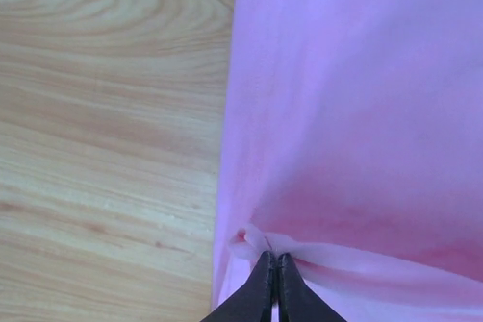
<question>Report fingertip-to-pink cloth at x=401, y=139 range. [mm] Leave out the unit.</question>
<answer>95</answer>
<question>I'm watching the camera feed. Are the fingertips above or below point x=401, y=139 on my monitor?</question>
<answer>below</answer>
